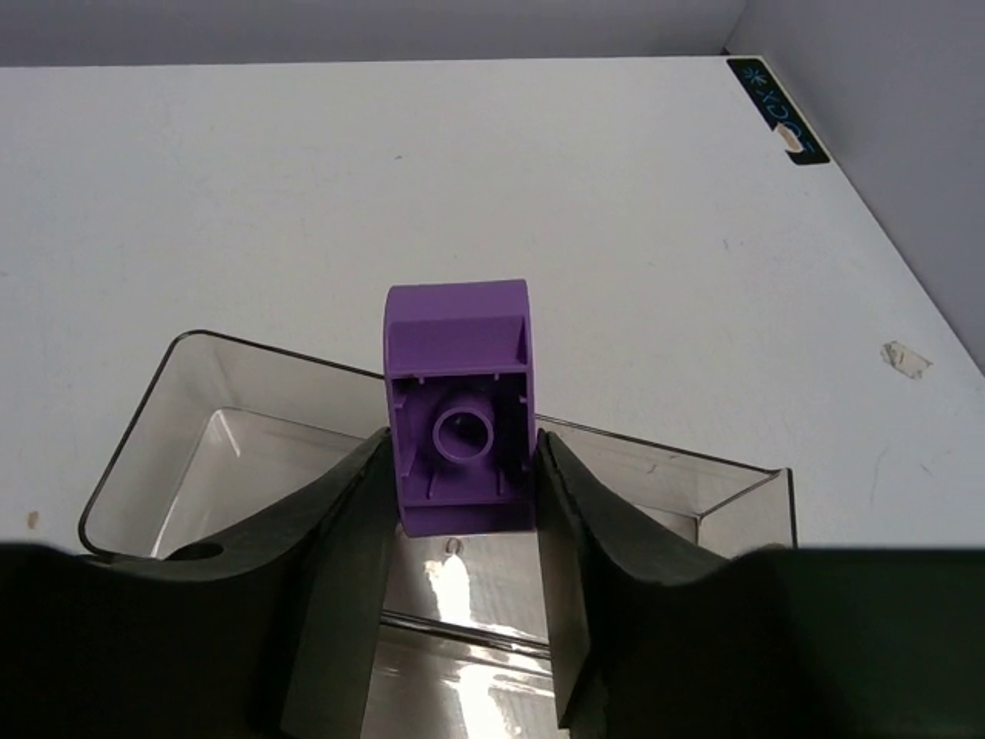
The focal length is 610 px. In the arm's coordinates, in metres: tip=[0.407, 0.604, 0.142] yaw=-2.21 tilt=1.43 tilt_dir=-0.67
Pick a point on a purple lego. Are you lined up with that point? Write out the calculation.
Purple lego: at (456, 339)
Spot straight below the gripper: (467, 445)
Error right in the image: about -0.008 m
Error up in the image: about 0.011 m
Image right, in the arm's axes = (cos(yaw), sin(yaw)) = (cos(-2.21), sin(-2.21)) = (-0.597, -0.803)
Image up, in the arm's axes = (-sin(yaw), cos(yaw)) = (0.803, -0.597)
Move = error right * image right + error up * image up = -0.008 * (-0.597, -0.803) + 0.011 * (0.803, -0.597) = (0.014, 0.000) m
New position = tip + move = (0.407, 0.604) + (0.014, 0.000) = (0.421, 0.604) m
Distance to move = sqrt(0.014^2 + 0.000^2) = 0.014 m
Lined up (within 0.02 m)? 0.014 < 0.02, so yes
